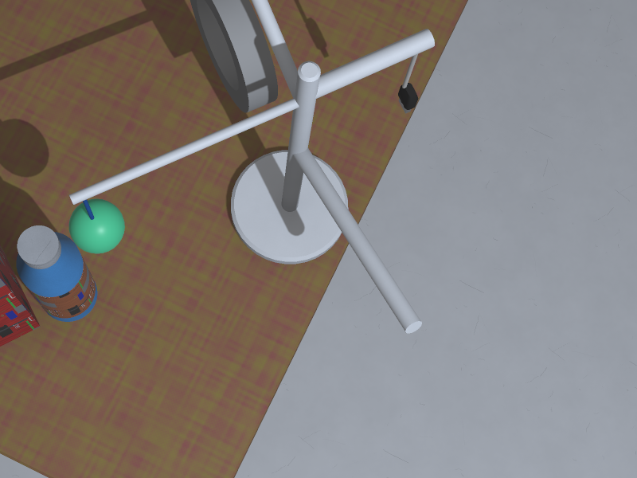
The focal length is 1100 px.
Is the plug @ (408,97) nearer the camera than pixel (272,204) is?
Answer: yep
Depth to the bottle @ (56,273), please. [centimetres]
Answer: around 82.8 cm
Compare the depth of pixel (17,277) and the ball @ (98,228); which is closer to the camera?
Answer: the ball @ (98,228)
